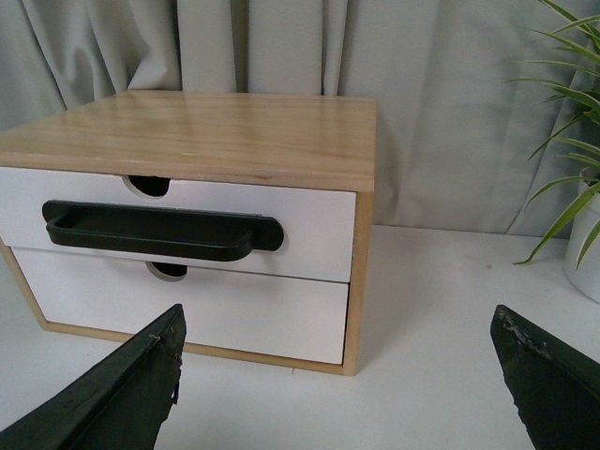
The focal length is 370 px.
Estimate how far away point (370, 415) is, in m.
0.328
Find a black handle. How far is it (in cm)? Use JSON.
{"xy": [197, 234], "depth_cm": 28.1}
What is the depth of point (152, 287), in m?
0.345
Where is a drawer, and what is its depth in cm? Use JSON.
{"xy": [282, 316], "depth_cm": 33.3}
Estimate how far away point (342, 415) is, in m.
0.328
